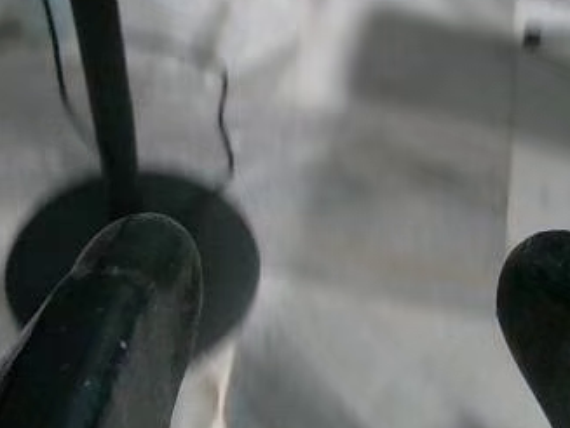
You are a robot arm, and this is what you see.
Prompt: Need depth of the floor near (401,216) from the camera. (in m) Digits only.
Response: 0.940

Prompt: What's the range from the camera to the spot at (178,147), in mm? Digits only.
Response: 977

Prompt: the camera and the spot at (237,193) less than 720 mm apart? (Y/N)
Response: N

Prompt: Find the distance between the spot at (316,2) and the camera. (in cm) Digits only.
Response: 121.4

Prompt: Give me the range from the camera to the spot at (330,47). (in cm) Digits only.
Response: 114.1

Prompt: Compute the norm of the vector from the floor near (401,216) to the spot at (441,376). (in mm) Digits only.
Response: 223

